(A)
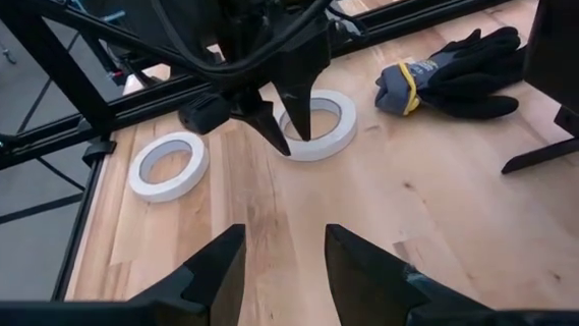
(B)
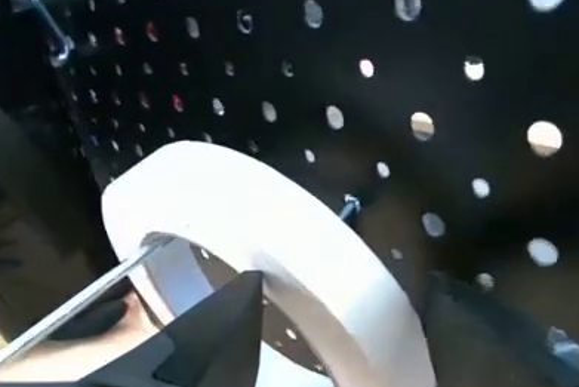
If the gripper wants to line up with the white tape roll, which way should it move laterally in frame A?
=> left
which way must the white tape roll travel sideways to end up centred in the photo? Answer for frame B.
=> right
